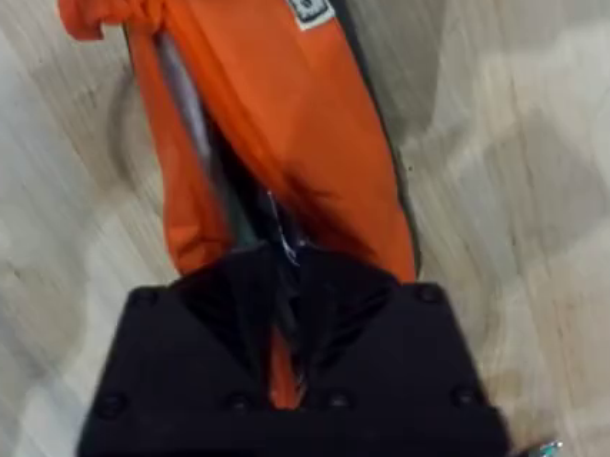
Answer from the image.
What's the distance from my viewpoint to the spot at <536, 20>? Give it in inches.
Approx. 8.6 in
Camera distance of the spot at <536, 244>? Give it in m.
Approx. 0.265 m
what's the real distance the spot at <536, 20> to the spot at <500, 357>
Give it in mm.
Approx. 176 mm
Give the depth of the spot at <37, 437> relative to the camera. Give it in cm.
Approx. 34.9 cm
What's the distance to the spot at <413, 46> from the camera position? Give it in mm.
Approx. 226 mm
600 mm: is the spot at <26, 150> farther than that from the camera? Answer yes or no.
No
